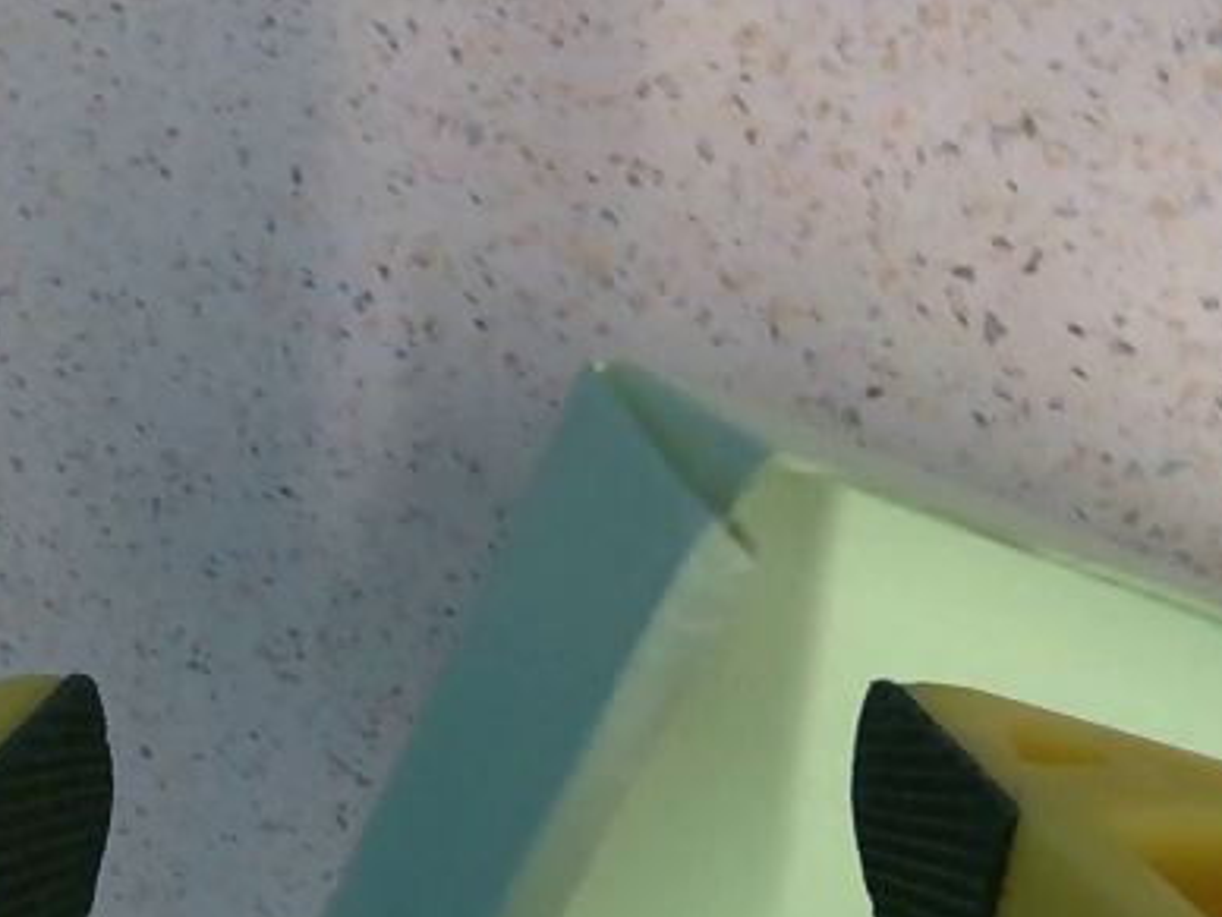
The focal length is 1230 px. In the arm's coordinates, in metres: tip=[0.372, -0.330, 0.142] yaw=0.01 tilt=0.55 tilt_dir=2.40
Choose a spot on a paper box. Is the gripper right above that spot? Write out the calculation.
Paper box: at (593, 801)
Where the gripper would land: (554, 669)
Gap right in the picture ≈ 0.006 m
Gap up in the picture ≈ -0.009 m
Picture right, in the arm's axes = (cos(yaw), sin(yaw)) = (cos(0.01), sin(0.01)) = (1.000, 0.010)
Picture up, in the arm's axes = (-sin(yaw), cos(yaw)) = (-0.010, 1.000)
Move = gap right × picture right + gap up × picture up = 0.006 × (1.000, 0.010) + (-0.009) × (-0.010, 1.000) = (0.006, -0.009) m
Target = tip + move = (0.372, -0.330) + (0.006, -0.009) = (0.378, -0.339) m
Length of the move = √(0.006² + (-0.009)²) = 0.011 m
Lined up (within 0.02 m)? 0.011 < 0.02, so yes
